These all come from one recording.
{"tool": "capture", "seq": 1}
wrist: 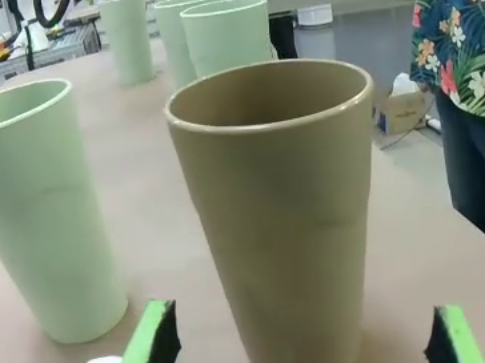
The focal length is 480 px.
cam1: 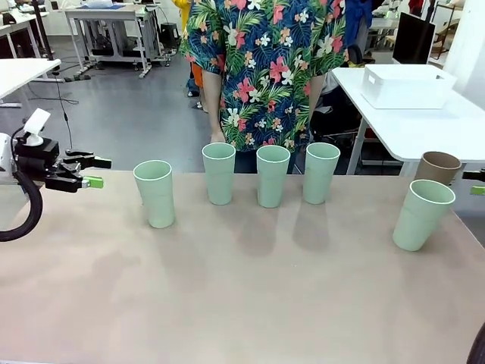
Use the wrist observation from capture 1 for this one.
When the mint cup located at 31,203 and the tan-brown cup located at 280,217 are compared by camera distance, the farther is the mint cup.
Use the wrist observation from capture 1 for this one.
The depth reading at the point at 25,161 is 0.232 m.
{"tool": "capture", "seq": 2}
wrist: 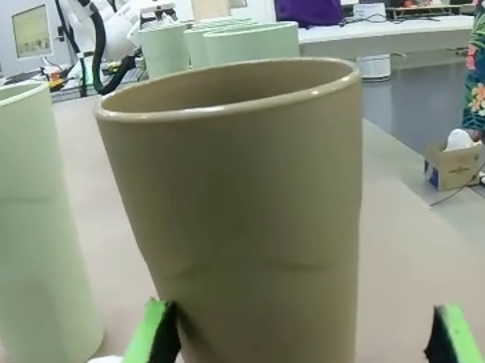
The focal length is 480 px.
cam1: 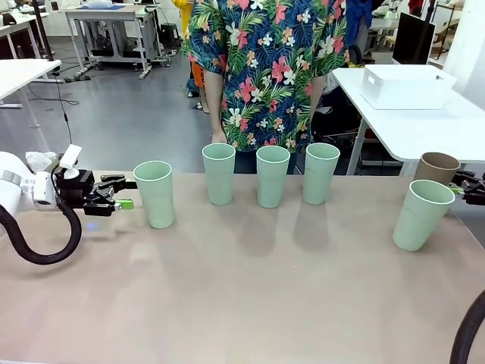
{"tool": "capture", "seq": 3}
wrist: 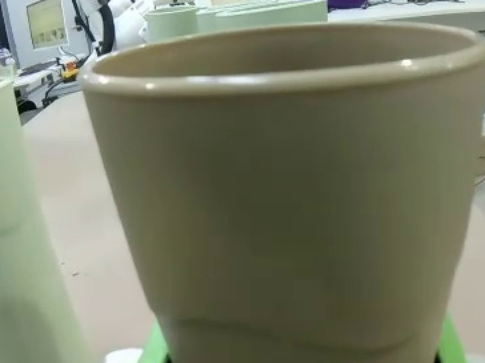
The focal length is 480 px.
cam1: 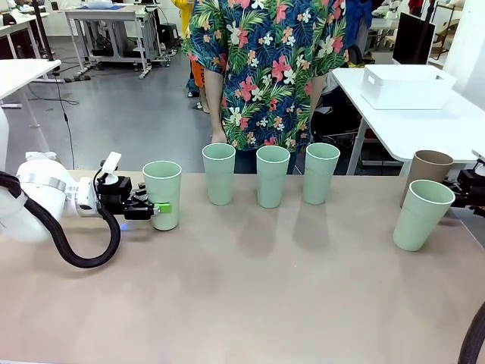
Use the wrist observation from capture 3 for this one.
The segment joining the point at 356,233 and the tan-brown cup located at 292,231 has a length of 0.009 m.
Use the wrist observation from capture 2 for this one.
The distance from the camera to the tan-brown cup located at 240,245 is 0.113 m.
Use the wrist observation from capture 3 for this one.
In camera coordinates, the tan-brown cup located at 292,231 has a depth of 0.065 m.
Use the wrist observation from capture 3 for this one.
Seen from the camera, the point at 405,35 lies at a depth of 0.100 m.
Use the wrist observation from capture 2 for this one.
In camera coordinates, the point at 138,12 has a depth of 1.002 m.
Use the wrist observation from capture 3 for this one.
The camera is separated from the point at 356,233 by 0.066 m.
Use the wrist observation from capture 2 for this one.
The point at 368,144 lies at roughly 3.271 m from the camera.
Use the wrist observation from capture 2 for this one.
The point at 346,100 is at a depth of 0.108 m.
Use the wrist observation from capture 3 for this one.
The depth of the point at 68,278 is 0.341 m.
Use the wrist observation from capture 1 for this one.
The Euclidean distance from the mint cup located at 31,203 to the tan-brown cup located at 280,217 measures 0.147 m.
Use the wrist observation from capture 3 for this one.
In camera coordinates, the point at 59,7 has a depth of 3.125 m.
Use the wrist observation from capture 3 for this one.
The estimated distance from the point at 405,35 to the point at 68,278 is 0.313 m.
